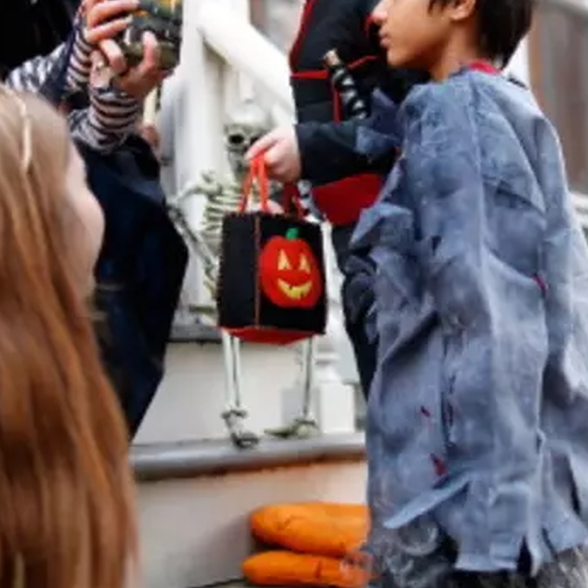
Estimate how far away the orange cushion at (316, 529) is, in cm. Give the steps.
Edge pixels: (249, 522), (367, 532)
Physical size ≈ 23.4 cm
Size in pixels = √((367 - 249)² + (532 - 522)²) = 118 px
Focal length ≈ 1100 px
Depth = focal length × physical size / size in pixels = 1100 × 23.4 / 118 = 218.1 cm
